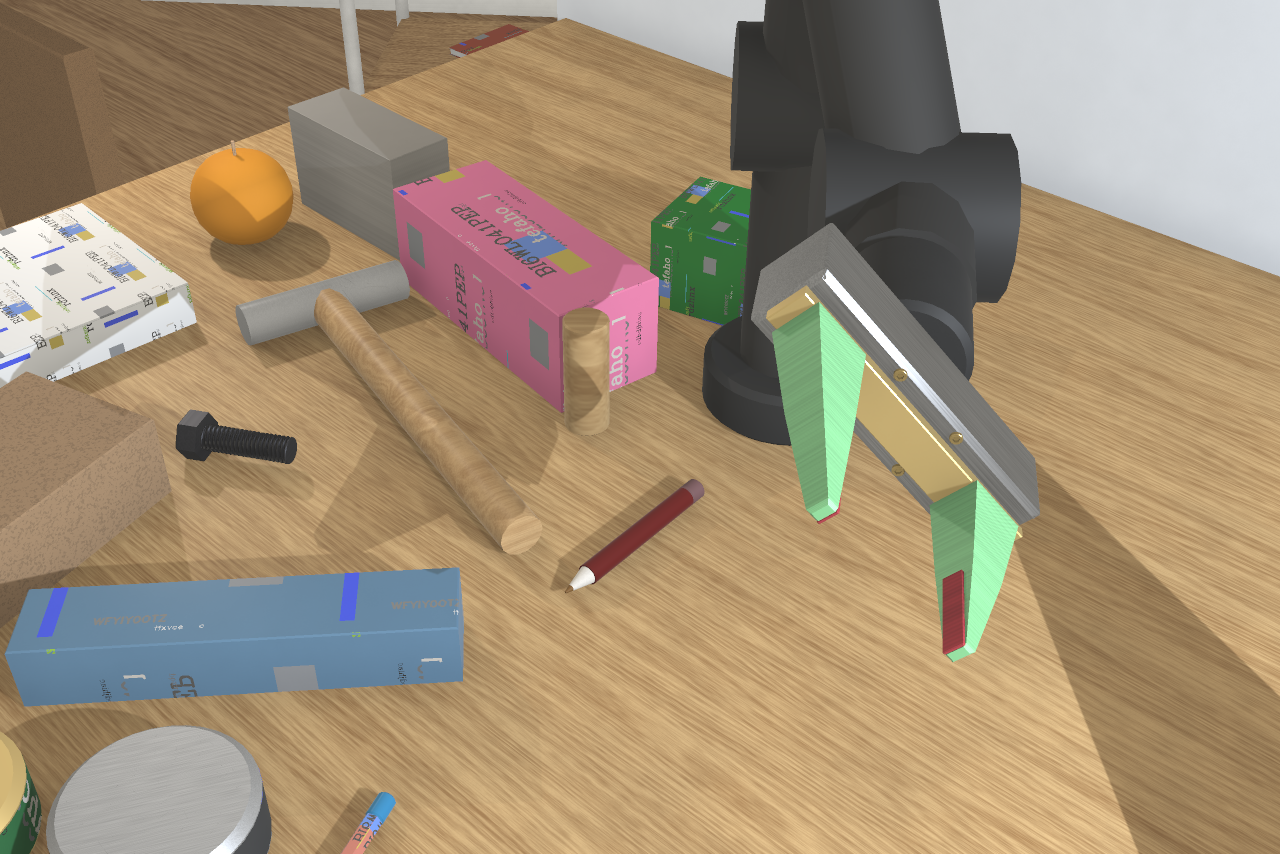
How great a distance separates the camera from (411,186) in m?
0.913

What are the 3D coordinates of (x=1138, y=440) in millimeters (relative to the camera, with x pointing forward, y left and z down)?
(821, -297, 8)

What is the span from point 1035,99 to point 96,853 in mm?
829

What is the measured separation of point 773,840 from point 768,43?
0.383 meters

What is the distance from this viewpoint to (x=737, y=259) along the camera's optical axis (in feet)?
2.879

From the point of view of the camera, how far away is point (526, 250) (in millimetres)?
849

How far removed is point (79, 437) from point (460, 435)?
20.0 cm

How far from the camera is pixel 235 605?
0.648 m

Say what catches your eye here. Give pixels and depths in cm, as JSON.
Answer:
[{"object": "hammer", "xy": [396, 387], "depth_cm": 81.1}, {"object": "cylinder", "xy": [586, 371], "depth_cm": 78.7}]

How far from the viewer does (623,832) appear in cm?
59.4

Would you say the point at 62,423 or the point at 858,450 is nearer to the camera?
the point at 62,423

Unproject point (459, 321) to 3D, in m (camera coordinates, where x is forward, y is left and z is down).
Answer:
(0.902, 0.118, -0.069)

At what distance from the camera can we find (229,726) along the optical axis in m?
0.637

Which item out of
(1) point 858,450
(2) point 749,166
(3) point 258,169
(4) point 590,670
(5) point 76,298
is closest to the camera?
(4) point 590,670

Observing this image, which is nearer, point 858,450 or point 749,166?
point 749,166

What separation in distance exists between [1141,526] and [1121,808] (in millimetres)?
199

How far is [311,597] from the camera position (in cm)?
65.3

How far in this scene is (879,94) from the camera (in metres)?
0.604
